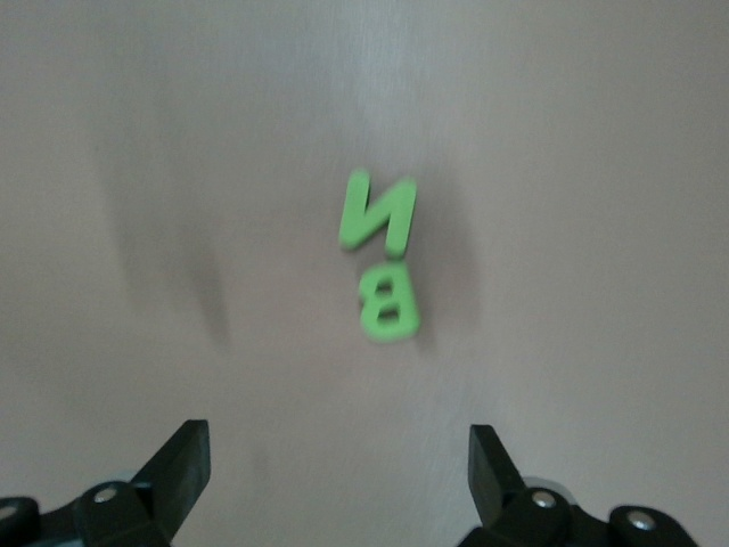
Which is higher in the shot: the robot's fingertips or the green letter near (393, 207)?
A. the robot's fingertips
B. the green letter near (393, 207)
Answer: B
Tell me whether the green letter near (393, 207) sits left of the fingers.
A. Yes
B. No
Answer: B
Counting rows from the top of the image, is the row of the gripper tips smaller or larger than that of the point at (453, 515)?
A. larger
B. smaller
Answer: B
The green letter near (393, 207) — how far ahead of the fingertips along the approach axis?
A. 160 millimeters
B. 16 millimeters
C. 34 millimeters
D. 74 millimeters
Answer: C
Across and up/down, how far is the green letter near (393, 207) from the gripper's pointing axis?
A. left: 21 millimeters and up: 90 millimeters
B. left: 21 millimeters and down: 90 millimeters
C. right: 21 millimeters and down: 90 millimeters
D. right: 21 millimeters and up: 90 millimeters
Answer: D
